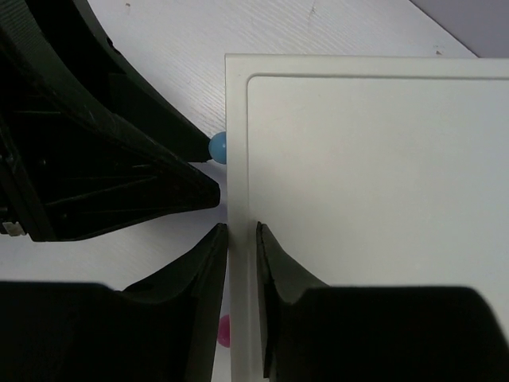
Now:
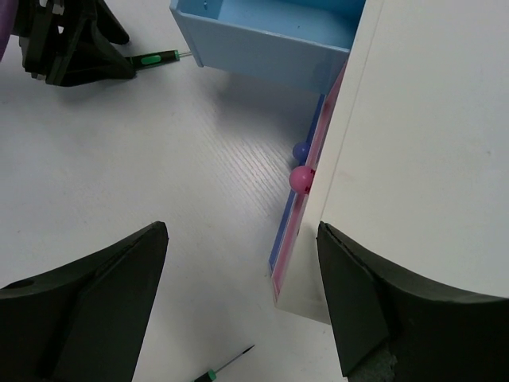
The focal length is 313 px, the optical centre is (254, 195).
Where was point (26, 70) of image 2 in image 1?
moved
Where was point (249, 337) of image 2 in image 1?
out of view
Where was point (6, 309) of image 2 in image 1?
on the gripper
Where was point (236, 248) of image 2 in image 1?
hidden
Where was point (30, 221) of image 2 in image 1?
out of view
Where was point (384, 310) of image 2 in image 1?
on the gripper
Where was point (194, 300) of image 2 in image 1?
out of view
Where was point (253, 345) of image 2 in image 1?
out of view
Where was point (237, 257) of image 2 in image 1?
hidden
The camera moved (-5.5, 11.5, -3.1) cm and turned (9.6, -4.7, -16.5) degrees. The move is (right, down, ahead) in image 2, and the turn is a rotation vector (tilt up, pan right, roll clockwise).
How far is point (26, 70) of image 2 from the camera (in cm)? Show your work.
Match in image 1: it moved, so can't triangulate
Depth ≈ 26.1 cm
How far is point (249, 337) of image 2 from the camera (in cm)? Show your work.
Match in image 1: out of view, so can't triangulate
Depth ≈ 31.4 cm
